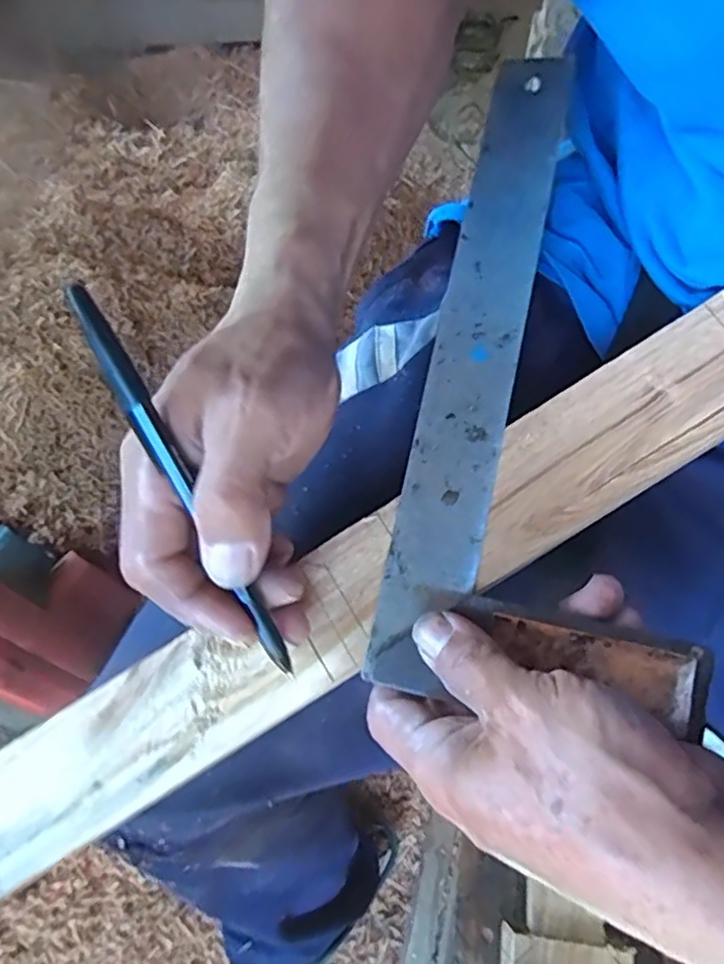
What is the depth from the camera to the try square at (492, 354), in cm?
27.2
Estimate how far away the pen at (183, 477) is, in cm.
21.7
